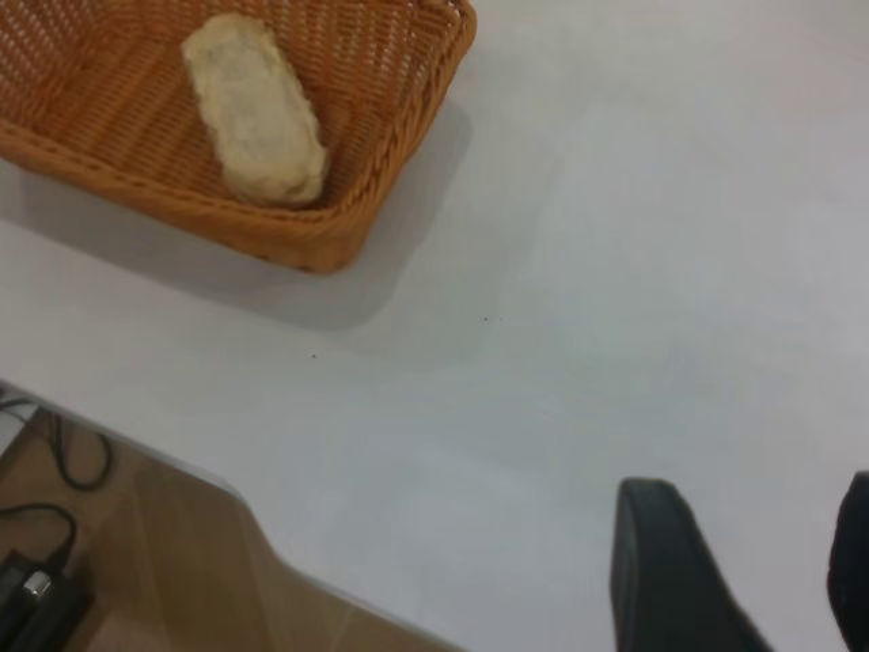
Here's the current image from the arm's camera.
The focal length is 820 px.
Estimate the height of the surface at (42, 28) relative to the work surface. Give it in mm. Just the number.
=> 45
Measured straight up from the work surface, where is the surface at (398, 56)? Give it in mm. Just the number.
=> 48
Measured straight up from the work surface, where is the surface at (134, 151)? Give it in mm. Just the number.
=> 18
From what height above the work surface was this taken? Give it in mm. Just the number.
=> 420
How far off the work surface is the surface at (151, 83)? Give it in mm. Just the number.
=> 18
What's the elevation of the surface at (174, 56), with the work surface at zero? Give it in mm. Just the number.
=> 18
